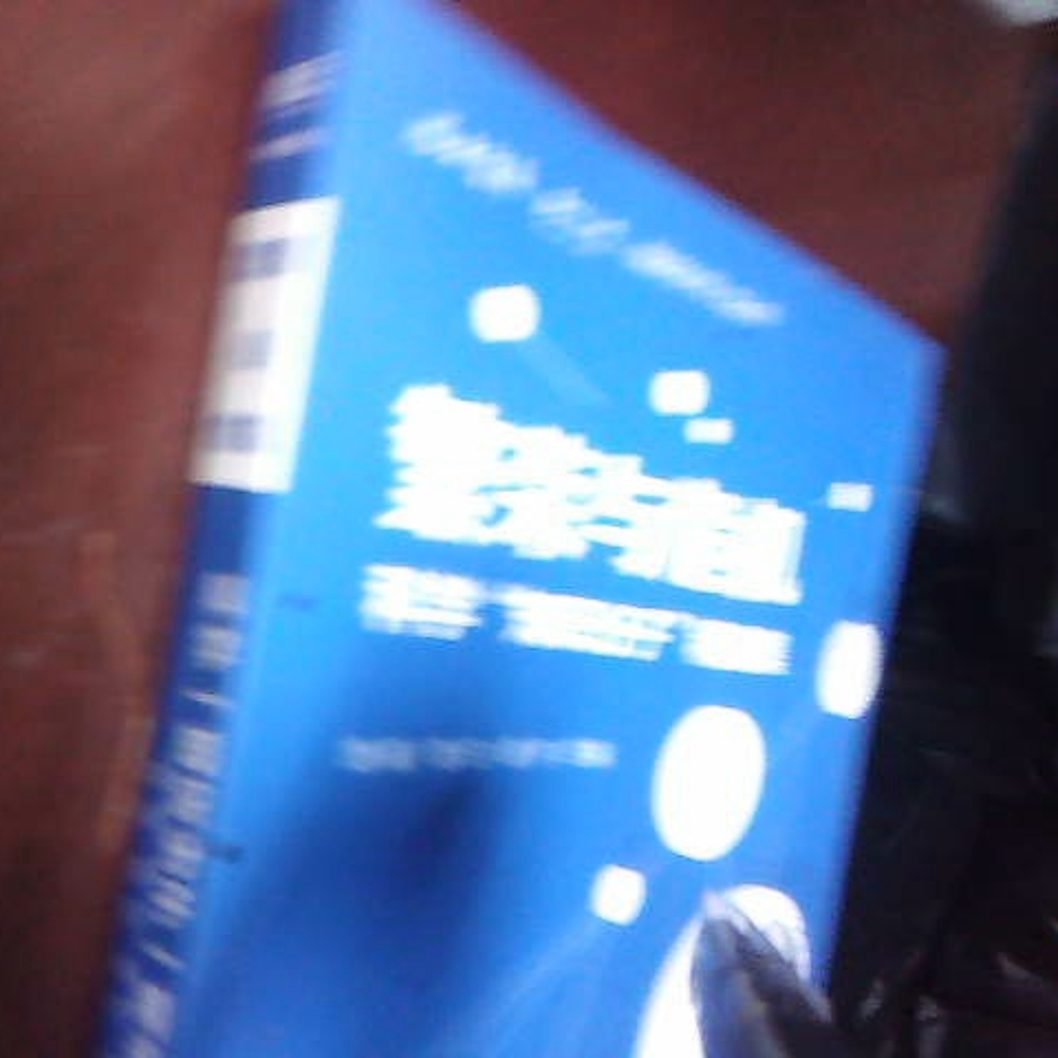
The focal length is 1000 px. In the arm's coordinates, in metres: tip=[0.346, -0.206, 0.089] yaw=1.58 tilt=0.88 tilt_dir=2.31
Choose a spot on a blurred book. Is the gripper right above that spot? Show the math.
Blurred book: at (587, 616)
Spot straight below the gripper: (186, 864)
Gap right in the picture ≈ 0.066 m
Gap up in the picture ≈ 0.027 m
Picture right, in the arm's axes = (cos(yaw), sin(yaw)) = (cos(1.58), sin(1.58)) = (-0.009, 1.000)
Picture up, in the arm's axes = (-sin(yaw), cos(yaw)) = (-1.000, -0.009)
Move = gap right * picture right + gap up * picture up = 0.066 * (-0.009, 1.000) + 0.027 * (-1.000, -0.009) = (-0.028, 0.066) m
New position = tip + move = (0.346, -0.206) + (-0.028, 0.066) = (0.318, -0.140) m
Length of the move = sqrt((-0.028)^2 + 0.066^2) = 0.072 m
Lined up (within 0.02 m)? 0.072 >= 0.02, so no
